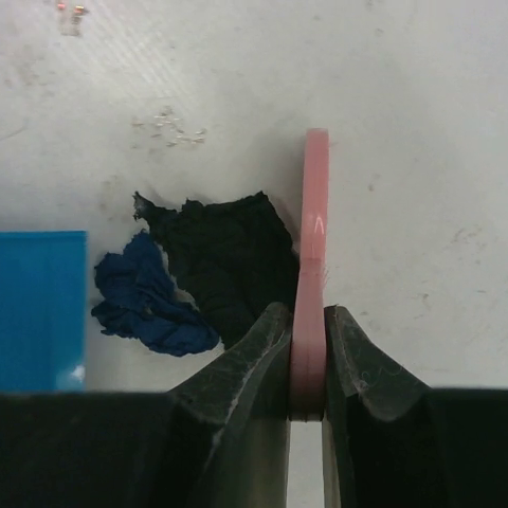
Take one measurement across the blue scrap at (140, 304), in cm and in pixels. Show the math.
True size ≈ 7.1 cm
Opposite edges: (106, 254), (175, 355)
Apparent size = √((175 − 106)² + (355 − 254)²) = 122 px
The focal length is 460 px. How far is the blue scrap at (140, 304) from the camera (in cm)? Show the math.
Distance = focal length × true size ÷ apparent size = 460 × 7.1 ÷ 122 = 26.8 cm
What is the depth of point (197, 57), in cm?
24.4
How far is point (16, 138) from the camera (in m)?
0.226
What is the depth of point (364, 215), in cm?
30.0
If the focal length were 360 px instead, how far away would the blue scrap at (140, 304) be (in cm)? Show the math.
Distance = focal length × true size ÷ apparent size = 360 × 7.1 ÷ 122 = 21.0 cm
